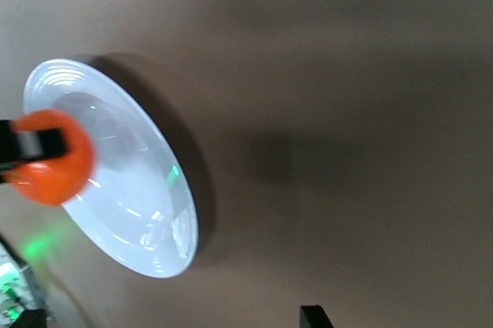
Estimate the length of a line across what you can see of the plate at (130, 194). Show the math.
Physical size ≈ 20.9 cm
Edges: (62, 58), (164, 277)
Apparent size = √((164 − 62)² + (277 − 58)²) = 242 px
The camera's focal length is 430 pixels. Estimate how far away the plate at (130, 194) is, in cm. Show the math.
Distance = focal length × physical size ÷ apparent size = 430 × 20.9 ÷ 242 = 37.1 cm
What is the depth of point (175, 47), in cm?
29.9
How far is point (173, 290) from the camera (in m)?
0.48
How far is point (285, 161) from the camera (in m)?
0.28
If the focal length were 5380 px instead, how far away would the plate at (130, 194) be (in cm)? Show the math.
Distance = focal length × physical size ÷ apparent size = 5380 × 20.9 ÷ 242 = 464.6 cm
